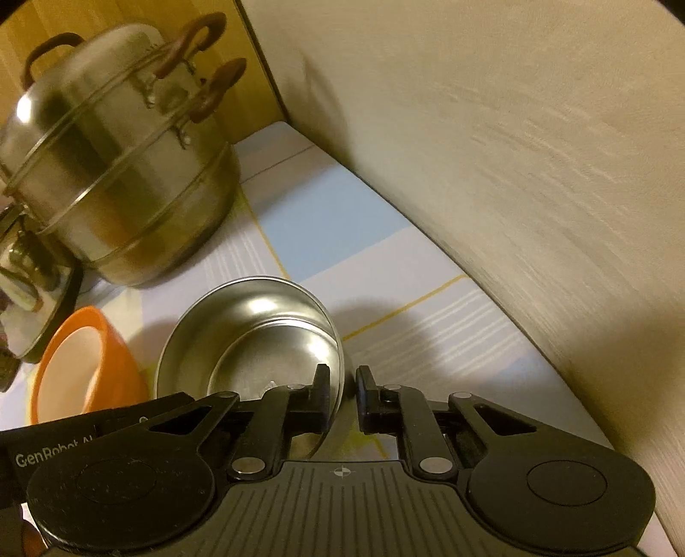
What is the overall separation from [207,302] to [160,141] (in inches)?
7.92

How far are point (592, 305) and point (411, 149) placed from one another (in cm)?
17.4

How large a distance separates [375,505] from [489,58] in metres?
0.170

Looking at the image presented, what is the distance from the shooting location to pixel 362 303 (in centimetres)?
24.7

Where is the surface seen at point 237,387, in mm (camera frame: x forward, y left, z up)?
(175, 57, -55)

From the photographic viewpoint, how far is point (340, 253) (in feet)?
0.932

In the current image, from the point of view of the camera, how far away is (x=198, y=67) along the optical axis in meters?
0.393

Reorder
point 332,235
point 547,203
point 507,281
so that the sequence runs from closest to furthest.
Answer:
point 547,203, point 507,281, point 332,235

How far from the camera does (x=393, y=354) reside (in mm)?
215

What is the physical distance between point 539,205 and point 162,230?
33.1 centimetres

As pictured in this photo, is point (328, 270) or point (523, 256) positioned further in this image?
point (328, 270)

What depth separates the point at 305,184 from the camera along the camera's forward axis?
14.43 inches

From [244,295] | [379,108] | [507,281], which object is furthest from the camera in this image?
[379,108]

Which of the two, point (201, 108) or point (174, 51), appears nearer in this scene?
point (174, 51)

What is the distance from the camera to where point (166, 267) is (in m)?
0.334

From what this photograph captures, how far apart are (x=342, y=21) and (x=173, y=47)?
0.140 metres

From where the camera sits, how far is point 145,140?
0.236 meters

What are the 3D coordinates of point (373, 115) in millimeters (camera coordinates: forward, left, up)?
(251, -34, 157)

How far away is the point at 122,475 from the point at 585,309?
0.202 m

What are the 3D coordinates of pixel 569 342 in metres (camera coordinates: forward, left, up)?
(0.159, -0.146, -0.031)

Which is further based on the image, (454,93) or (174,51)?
(174,51)

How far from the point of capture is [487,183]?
168 mm

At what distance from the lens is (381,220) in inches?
11.51
